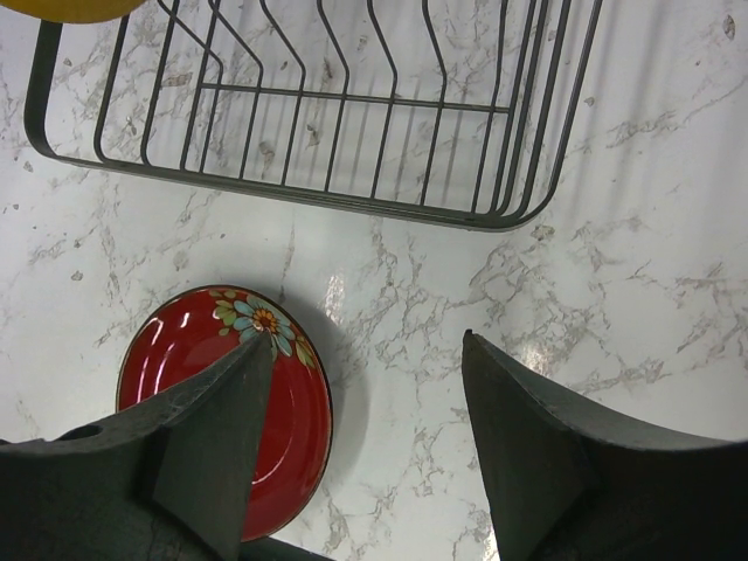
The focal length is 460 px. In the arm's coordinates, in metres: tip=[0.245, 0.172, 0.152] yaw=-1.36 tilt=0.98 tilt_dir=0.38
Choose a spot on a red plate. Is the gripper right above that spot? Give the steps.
Red plate: pixel (199, 326)
Where the gripper would land: (424, 335)
Error right in the image: about -0.147 m
Error up in the image: about 0.007 m
Image right, in the arm's axes = (cos(yaw), sin(yaw)) = (cos(-1.36), sin(-1.36)) = (0.209, -0.978)
Image up, in the arm's axes = (-sin(yaw), cos(yaw)) = (0.978, 0.209)
Move = error right * image right + error up * image up = -0.147 * (0.209, -0.978) + 0.007 * (0.978, 0.209) = (-0.024, 0.145) m
Target = tip + move = (0.245, 0.172) + (-0.024, 0.145) = (0.221, 0.317) m
Distance to move = sqrt((-0.024)^2 + 0.145^2) = 0.147 m
Lined up (within 0.02 m)? 0.147 >= 0.02, so no
